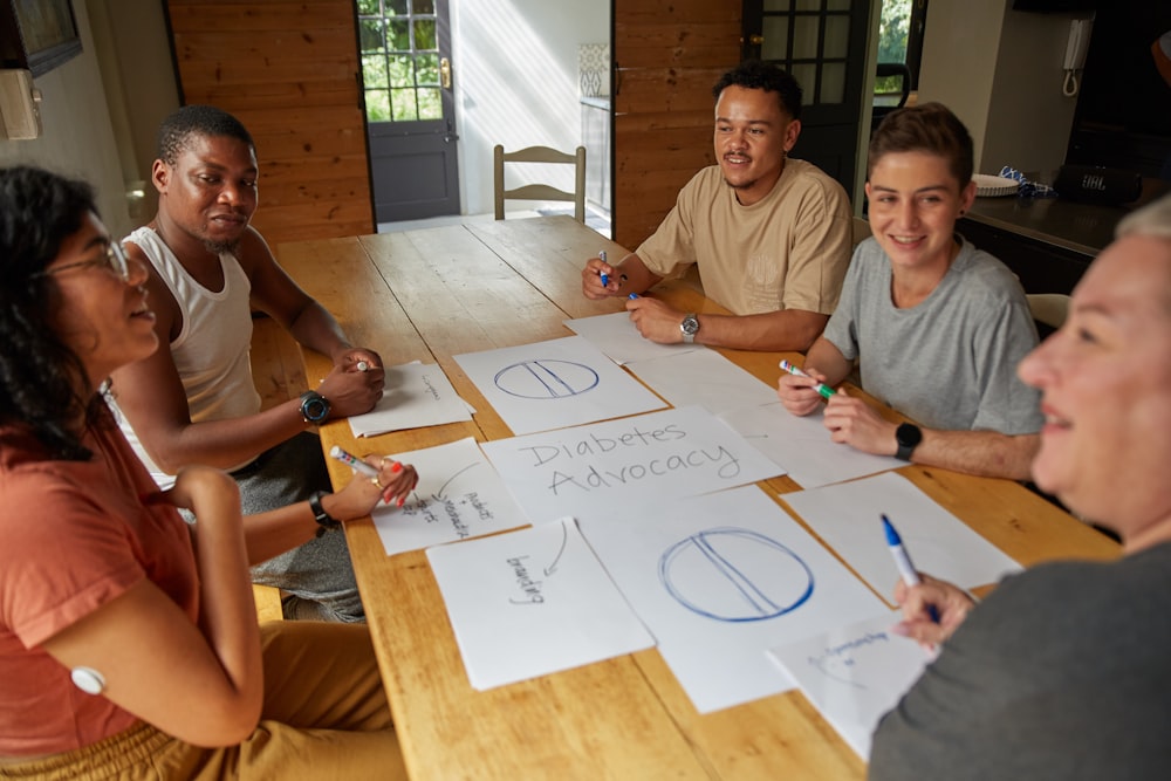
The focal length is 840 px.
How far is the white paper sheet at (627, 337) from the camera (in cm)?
182.6
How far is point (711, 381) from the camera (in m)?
1.587
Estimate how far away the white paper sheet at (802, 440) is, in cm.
132.1
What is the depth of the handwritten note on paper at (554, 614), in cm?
97.0
